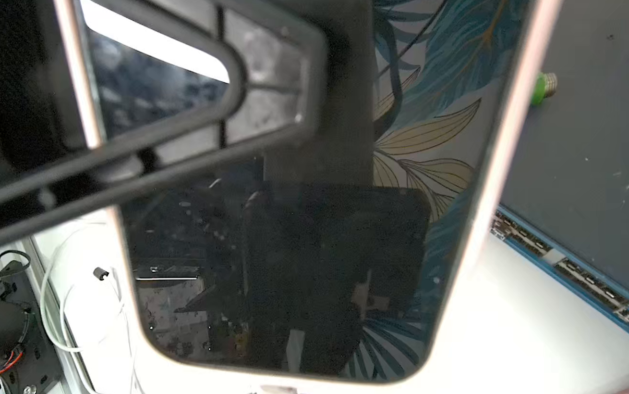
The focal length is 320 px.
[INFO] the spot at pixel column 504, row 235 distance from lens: 32.1 centimetres
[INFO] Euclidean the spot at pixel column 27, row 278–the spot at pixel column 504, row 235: 59.8 centimetres
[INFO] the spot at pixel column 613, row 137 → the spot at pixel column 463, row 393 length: 23.4 centimetres
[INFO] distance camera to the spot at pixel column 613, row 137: 30.6 centimetres
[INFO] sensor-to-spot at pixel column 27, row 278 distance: 41.0 centimetres
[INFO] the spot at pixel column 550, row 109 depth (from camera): 32.7 centimetres
